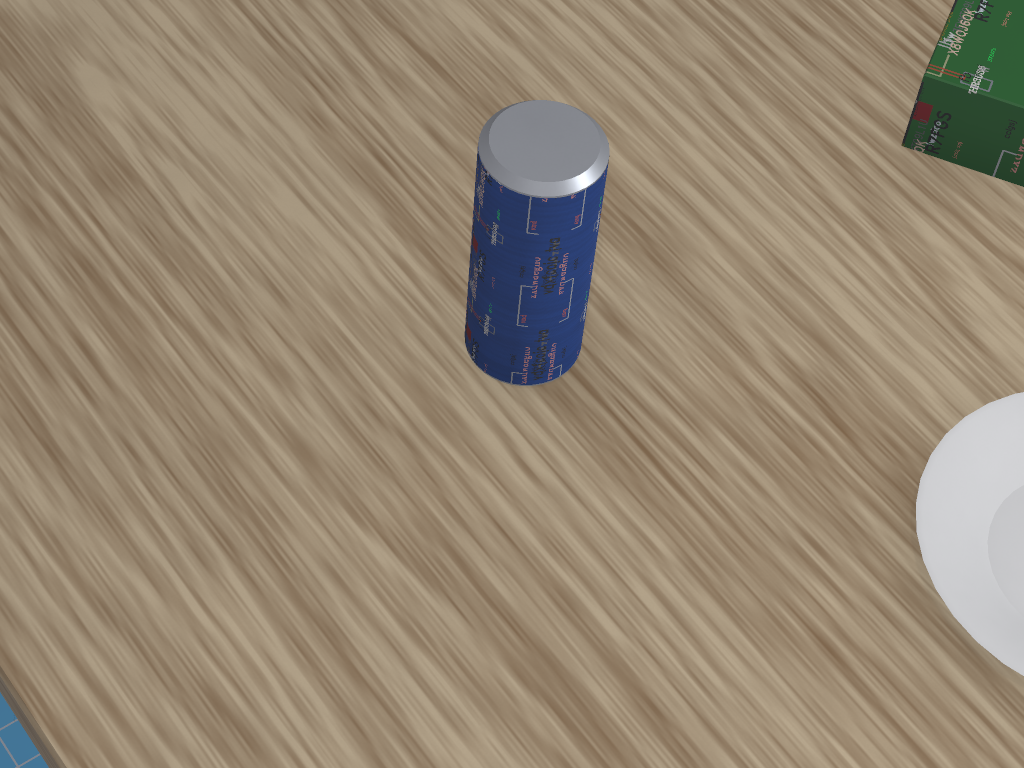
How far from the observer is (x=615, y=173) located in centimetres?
96.4

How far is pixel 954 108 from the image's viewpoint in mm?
955

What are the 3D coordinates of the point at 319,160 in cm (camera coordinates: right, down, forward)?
(-9.3, -10.8, 95.7)

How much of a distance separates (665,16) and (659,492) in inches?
11.76

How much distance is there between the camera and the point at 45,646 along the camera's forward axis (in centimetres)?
79.2

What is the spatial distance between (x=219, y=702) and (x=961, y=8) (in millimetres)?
499

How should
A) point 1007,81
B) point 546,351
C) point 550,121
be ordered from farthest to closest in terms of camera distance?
1. point 1007,81
2. point 546,351
3. point 550,121

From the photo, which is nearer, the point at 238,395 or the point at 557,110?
the point at 557,110

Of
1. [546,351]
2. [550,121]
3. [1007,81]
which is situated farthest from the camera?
[1007,81]

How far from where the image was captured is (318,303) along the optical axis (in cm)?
90.5

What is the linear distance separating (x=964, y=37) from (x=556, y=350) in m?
0.273

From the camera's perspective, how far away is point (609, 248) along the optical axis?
93.5 cm

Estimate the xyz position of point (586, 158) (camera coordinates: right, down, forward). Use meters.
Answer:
(0.030, -0.090, 0.786)

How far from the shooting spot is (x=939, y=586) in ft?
2.659

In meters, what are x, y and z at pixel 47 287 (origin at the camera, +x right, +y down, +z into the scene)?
(-0.212, -0.044, 0.900)

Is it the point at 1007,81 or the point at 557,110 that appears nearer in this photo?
the point at 557,110

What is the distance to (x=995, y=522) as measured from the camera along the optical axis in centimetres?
85.1

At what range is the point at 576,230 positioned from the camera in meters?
0.801

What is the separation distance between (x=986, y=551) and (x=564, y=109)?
26.0cm

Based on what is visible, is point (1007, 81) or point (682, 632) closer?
point (682, 632)

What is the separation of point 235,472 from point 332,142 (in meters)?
0.198

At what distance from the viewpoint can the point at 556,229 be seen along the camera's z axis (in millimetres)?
795

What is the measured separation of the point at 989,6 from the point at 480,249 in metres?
0.321
